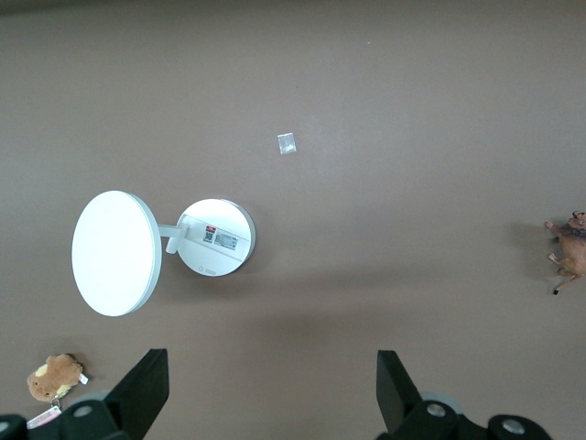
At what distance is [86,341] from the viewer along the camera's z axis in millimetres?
594

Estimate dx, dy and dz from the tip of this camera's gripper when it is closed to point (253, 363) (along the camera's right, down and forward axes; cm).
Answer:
(-5.9, 16.5, 41.3)

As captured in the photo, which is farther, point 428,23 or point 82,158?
point 82,158

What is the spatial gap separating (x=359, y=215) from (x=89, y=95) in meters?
0.471

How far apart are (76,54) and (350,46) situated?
1.422ft

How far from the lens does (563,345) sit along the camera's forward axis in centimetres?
54.1

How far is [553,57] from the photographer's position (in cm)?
51.4

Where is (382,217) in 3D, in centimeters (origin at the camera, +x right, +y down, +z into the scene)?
(13.3, -1.0, 54.7)

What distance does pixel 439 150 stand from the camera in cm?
53.4

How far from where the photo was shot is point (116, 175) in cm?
57.1

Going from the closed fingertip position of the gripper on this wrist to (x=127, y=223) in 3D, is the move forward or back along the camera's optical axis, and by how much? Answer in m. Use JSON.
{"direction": "forward", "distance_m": 0.157}

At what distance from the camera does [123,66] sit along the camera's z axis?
1.829ft

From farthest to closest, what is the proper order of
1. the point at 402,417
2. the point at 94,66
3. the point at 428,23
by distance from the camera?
the point at 94,66 > the point at 428,23 > the point at 402,417

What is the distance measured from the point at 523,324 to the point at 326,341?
1.000 feet

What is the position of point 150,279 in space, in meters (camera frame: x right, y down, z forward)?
(-0.128, 0.049, 0.312)

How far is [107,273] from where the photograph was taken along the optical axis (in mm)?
334

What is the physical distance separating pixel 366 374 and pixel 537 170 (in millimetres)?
406

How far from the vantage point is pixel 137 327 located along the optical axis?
0.586m

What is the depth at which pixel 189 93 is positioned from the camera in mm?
554

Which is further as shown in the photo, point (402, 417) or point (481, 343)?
point (481, 343)

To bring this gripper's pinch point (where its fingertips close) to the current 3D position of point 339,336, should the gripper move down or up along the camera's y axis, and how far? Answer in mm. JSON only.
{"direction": "down", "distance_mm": 117}

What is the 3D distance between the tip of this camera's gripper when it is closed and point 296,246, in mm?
396

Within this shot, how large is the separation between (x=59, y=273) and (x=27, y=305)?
8.1cm

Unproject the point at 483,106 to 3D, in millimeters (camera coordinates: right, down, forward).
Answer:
(280, -175, 525)

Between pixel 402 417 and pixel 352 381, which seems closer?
pixel 402 417

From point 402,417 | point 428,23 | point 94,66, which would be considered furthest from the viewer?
point 94,66

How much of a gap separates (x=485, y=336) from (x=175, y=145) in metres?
0.572
